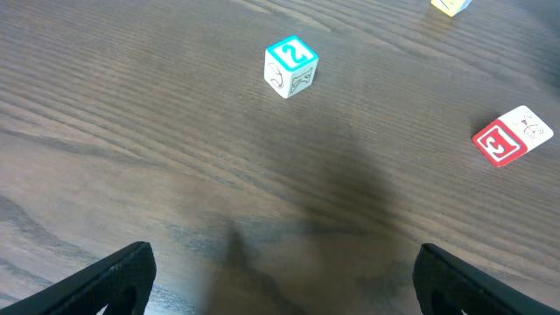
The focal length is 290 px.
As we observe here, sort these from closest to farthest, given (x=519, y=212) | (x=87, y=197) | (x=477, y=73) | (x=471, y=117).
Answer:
(x=87, y=197) < (x=519, y=212) < (x=471, y=117) < (x=477, y=73)

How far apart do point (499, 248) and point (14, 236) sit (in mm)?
301

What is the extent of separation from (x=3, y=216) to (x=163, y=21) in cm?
18.9

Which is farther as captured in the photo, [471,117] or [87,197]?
[471,117]

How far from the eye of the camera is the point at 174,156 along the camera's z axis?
0.195m

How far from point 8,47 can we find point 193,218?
0.210m

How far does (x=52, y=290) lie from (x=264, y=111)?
17.5 cm

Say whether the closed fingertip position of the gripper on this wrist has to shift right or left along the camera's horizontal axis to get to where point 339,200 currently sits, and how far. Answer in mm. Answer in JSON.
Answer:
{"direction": "right", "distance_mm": 40}

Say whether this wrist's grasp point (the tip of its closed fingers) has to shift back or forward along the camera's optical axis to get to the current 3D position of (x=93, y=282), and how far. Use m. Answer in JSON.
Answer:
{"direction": "back", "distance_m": 0.028}

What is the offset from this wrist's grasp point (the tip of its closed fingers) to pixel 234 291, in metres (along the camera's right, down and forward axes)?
(-0.026, 0.042, 0.065)

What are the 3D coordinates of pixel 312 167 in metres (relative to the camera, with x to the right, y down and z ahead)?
(0.022, 0.007, 0.202)

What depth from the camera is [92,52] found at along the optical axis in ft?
0.754

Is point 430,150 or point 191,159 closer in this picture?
point 191,159

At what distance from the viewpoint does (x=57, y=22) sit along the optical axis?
242mm

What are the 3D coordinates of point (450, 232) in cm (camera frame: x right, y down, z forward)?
(11.3, 5.0, 19.0)

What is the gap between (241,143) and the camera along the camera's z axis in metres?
0.205

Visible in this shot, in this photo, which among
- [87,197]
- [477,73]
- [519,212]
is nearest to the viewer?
[87,197]

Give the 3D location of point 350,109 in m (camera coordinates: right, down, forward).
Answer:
(0.055, -0.039, 0.229)

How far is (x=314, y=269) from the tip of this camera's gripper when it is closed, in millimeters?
85

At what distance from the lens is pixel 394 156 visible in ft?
0.699

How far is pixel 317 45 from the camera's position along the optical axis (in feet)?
0.852

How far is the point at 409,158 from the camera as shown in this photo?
21.4 cm

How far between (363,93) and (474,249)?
14.0cm

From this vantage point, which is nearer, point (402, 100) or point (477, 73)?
point (402, 100)

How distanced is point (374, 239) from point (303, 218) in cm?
4.8

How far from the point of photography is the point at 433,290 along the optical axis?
0.275 feet

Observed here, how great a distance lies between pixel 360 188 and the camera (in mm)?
198
